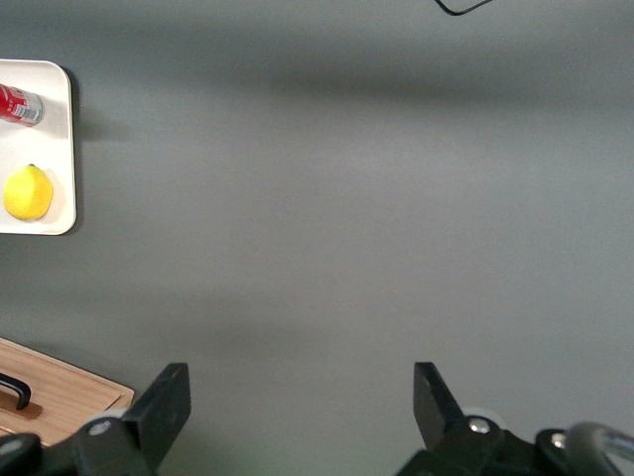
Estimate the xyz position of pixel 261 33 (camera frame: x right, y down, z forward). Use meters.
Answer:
(-0.090, -0.292, 0.572)

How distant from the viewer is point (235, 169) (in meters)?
0.598

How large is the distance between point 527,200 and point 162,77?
58.1 centimetres

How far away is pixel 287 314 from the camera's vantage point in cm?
63.1

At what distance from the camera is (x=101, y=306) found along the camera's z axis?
2.051 ft

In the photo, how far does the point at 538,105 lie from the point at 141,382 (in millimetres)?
760

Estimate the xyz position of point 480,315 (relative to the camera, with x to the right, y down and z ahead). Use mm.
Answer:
(255, 131, 638)

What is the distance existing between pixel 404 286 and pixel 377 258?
63mm

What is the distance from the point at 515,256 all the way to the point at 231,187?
0.459m

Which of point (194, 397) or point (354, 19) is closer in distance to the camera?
point (354, 19)

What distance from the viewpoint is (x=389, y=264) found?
0.624m

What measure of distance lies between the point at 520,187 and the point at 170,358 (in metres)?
0.616

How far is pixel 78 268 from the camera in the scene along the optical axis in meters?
0.618

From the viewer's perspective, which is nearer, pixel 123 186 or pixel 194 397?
pixel 123 186

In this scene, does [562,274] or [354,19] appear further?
[562,274]

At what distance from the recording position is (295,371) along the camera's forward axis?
2.110 ft

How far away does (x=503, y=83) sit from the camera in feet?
1.940

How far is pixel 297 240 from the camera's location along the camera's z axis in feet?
2.024

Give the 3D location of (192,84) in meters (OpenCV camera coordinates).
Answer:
(-0.192, -0.221, 0.581)

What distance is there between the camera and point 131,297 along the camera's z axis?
623 mm

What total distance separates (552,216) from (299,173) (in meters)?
0.401
